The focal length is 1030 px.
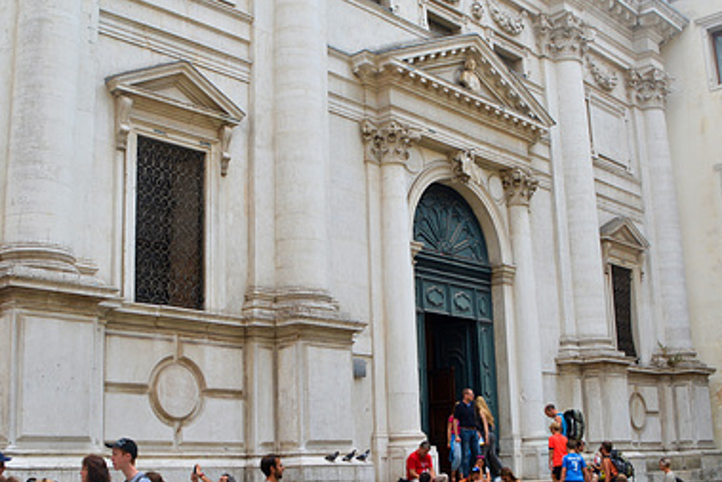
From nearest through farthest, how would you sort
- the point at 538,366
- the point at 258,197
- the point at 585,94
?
the point at 258,197 < the point at 538,366 < the point at 585,94

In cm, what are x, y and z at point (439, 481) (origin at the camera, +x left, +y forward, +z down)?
(-118, 1563, 362)

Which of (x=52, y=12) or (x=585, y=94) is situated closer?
(x=52, y=12)

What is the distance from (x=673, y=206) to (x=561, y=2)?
19.8ft

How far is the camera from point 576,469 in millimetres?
16280

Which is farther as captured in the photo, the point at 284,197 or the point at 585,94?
the point at 585,94

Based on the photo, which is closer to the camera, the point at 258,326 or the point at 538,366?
the point at 258,326

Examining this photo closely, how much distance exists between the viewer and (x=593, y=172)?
23.0 meters

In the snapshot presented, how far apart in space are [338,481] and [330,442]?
0.54 m

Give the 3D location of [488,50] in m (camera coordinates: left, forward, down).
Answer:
(-2.45, 19.72, -3.65)

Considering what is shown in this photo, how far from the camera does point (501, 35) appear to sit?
21.6 metres

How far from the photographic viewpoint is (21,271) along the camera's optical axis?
37.8 feet

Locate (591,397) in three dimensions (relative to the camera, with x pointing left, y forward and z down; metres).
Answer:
(-4.59, 20.66, 3.11)

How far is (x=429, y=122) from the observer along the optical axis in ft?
60.8

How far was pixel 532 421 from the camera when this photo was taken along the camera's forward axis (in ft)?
63.4

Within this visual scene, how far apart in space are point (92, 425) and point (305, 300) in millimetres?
3713

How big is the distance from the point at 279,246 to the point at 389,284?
8.13ft

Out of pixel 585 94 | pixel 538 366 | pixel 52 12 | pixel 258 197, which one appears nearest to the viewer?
pixel 52 12

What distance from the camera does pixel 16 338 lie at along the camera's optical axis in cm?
1145

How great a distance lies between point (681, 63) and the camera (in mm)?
27048

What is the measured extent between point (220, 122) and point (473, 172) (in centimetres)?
600

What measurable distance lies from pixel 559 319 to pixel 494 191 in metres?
3.08

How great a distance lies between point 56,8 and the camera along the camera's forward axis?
501 inches
